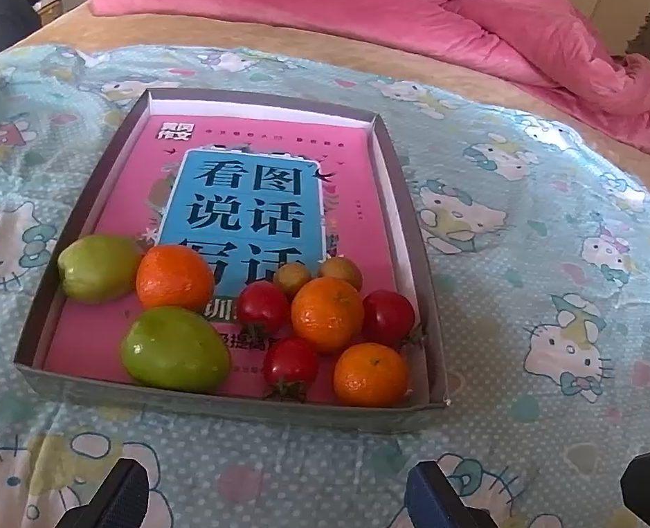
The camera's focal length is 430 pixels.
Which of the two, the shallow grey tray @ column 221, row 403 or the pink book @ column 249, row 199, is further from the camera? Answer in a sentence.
Of the shallow grey tray @ column 221, row 403 and the pink book @ column 249, row 199, the more remote from the camera is the pink book.
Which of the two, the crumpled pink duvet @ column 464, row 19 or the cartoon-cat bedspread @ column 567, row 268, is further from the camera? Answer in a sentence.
Of the crumpled pink duvet @ column 464, row 19 and the cartoon-cat bedspread @ column 567, row 268, the more remote from the camera is the crumpled pink duvet.
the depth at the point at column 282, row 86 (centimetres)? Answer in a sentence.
The point at column 282, row 86 lies at roughly 47.8 centimetres from the camera.
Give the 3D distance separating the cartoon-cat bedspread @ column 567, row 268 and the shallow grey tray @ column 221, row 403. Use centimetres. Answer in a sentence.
In the real scene, the cartoon-cat bedspread @ column 567, row 268 and the shallow grey tray @ column 221, row 403 are separated by 35.2 centimetres, point to point.
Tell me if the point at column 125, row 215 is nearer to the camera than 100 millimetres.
No
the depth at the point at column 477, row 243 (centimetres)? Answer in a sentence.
The depth of the point at column 477, row 243 is 35.5 centimetres.
